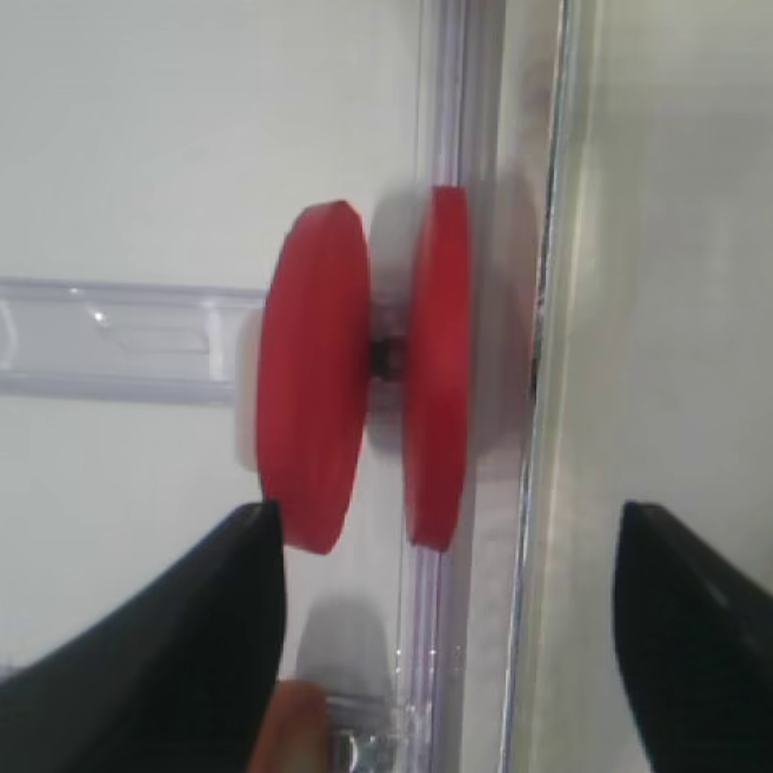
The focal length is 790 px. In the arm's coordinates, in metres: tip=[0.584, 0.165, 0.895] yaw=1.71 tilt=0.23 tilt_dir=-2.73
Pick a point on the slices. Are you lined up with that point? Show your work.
Slices: pixel (314, 388)
Spot straight below the gripper: (457, 470)
Offset right in the picture: about -0.028 m
Offset up in the picture: about 0.016 m
Picture right, in the arm's axes = (cos(yaw), sin(yaw)) = (cos(1.71), sin(1.71)) = (-0.139, 0.990)
Picture up, in the arm's axes = (-sin(yaw), cos(yaw)) = (-0.990, -0.139)
Move = offset right * picture right + offset up * picture up = -0.028 * (-0.139, 0.990) + 0.016 * (-0.990, -0.139) = (-0.012, -0.030) m
Target = tip + move = (0.584, 0.165) + (-0.012, -0.030) = (0.572, 0.135) m
Distance to move = sqrt((-0.012)^2 + (-0.030)^2) = 0.032 m
Lined up (within 0.02 m)? 0.032 >= 0.02, so no
